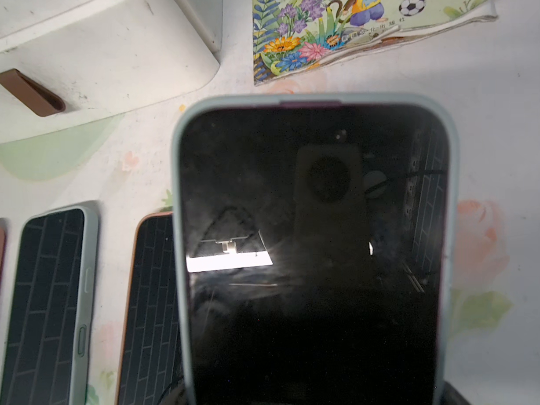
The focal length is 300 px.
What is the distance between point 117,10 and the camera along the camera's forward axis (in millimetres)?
201

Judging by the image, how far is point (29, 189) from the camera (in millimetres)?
313

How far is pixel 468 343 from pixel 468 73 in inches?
6.00

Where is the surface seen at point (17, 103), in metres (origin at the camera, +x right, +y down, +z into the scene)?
(-0.205, -0.074, 0.277)

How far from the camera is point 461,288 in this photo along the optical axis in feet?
0.488

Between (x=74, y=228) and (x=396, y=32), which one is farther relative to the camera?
(x=74, y=228)

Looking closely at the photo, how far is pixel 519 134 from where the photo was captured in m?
0.160

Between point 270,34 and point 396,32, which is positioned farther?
point 270,34

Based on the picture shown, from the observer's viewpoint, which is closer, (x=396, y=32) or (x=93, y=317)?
(x=396, y=32)

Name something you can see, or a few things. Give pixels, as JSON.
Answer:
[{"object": "phone", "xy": [311, 272]}]

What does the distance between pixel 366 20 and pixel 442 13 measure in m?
0.051

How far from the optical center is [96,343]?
9.22 inches

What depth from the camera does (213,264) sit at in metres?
0.085

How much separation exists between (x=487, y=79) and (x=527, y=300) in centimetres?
12.4

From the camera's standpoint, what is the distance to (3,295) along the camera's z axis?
0.935ft

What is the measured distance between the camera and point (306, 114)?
78 mm

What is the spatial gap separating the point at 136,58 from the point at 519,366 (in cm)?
29.6

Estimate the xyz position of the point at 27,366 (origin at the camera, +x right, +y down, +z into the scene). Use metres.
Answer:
(-0.181, 0.116, 0.237)
